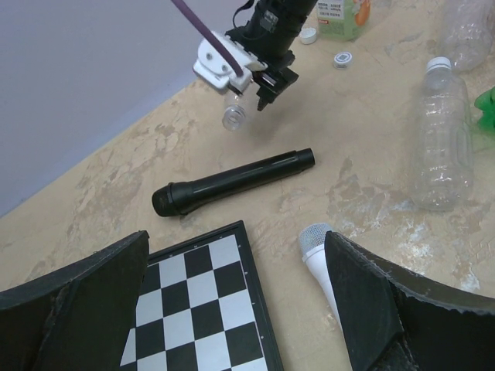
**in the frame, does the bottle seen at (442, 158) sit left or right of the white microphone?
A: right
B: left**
A

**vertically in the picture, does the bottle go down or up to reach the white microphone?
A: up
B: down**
B

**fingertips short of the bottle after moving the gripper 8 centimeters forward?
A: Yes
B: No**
A

